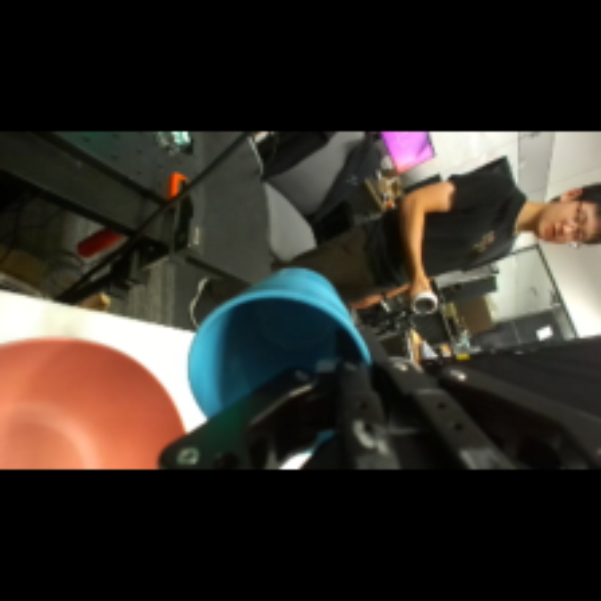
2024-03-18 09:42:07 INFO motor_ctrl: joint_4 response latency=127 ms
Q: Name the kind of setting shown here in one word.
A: Lab
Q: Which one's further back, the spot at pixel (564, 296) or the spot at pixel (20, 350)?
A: the spot at pixel (564, 296)
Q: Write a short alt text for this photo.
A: Robot gripper holding a blue cup near a person
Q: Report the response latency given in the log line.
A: The response latency is 127 ms.
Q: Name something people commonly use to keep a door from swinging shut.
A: A doorstop
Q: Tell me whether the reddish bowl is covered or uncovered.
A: The reddish bowl is uncovered.
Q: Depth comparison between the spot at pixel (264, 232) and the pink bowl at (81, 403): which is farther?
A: the spot at pixel (264, 232)
